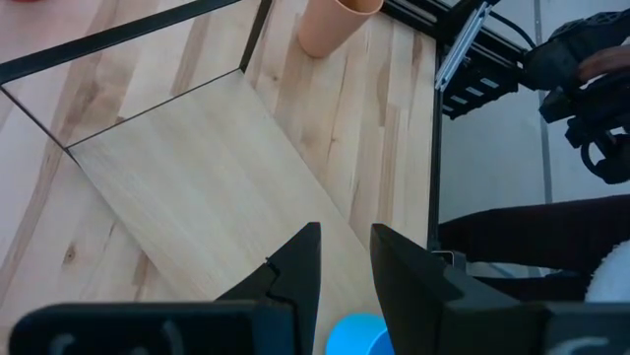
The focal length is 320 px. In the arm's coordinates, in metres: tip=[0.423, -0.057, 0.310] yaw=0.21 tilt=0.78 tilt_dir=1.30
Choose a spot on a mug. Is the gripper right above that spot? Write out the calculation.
Mug: at (359, 336)
Going straight down, the gripper lands at: (226, 271)
Offset right in the image ≈ 0.122 m
Offset up in the image ≈ -0.062 m
Image right, in the arm's axes = (cos(yaw), sin(yaw)) = (cos(0.21), sin(0.21)) = (0.978, 0.208)
Image up, in the arm's axes = (-sin(yaw), cos(yaw)) = (-0.208, 0.978)
Move = offset right × image right + offset up × image up = 0.122 × (0.978, 0.208) + (-0.062) × (-0.208, 0.978) = (0.132, -0.035) m
New position = tip + move = (0.423, -0.057) + (0.132, -0.035) = (0.555, -0.092) m
Length of the move = √(0.132² + (-0.035)²) = 0.137 m
Lined up (within 0.02 m)? 0.137 ≥ 0.02, so no
